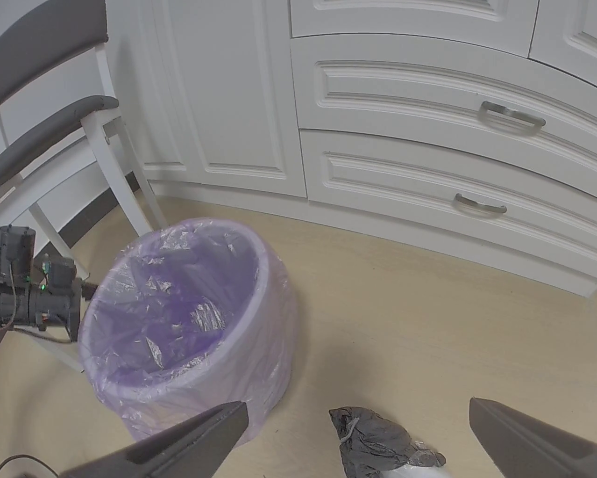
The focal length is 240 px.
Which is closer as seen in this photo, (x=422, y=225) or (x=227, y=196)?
(x=422, y=225)

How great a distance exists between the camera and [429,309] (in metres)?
0.419

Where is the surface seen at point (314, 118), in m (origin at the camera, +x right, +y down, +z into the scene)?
(0.024, -0.247, 0.485)

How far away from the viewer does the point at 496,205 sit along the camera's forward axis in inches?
14.97

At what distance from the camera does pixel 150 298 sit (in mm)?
312

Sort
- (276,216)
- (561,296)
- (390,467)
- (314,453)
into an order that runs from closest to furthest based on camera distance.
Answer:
(390,467) < (314,453) < (561,296) < (276,216)

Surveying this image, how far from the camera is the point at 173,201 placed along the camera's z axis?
3.141ft

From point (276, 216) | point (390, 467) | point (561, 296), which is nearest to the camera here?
point (390, 467)

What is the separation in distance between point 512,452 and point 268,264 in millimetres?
233

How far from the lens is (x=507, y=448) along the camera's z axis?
0.130 ft

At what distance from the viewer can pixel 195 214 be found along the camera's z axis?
2.776 ft

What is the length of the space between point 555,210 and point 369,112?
0.408 m

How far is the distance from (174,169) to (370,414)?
36.22 inches

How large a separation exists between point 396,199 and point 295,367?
0.400 m

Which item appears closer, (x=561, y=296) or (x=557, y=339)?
(x=557, y=339)

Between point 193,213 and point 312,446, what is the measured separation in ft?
2.594

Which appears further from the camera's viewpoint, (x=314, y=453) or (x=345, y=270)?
(x=345, y=270)

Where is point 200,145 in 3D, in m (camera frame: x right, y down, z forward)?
(-0.293, -0.275, 0.704)

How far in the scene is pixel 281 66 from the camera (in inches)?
17.68

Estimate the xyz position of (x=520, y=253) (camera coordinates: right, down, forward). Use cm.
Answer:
(48.8, 1.2, 39.8)

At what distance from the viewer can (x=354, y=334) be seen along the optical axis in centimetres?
41.3

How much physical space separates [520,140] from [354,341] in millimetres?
463

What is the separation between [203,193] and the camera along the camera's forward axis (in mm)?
857
